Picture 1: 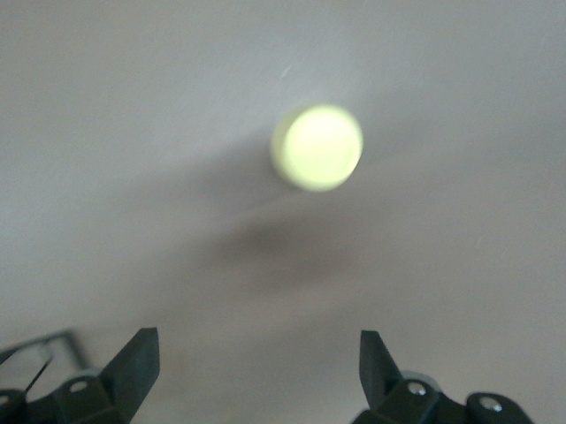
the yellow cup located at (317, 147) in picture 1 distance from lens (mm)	246
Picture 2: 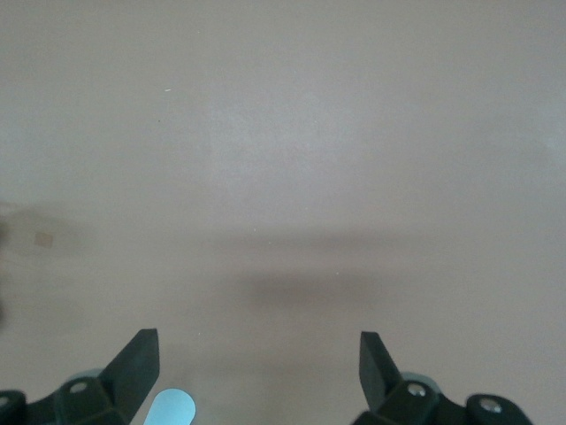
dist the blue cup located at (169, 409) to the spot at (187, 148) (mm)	424
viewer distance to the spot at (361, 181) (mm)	553
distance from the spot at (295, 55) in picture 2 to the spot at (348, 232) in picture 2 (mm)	293
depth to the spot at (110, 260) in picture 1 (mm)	350
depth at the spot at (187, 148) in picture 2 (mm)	550
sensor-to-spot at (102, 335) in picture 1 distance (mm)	369
